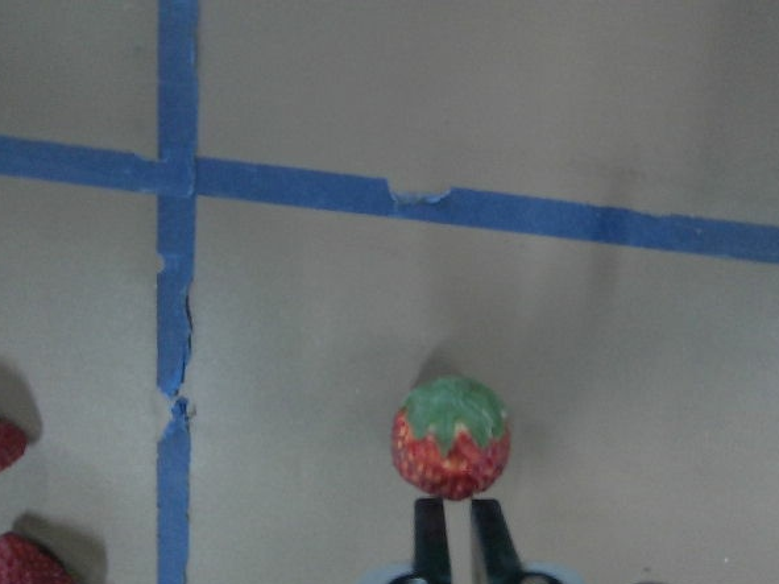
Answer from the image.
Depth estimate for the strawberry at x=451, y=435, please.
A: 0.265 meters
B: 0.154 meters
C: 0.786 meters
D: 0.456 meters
B
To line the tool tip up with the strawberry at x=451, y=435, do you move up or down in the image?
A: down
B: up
B
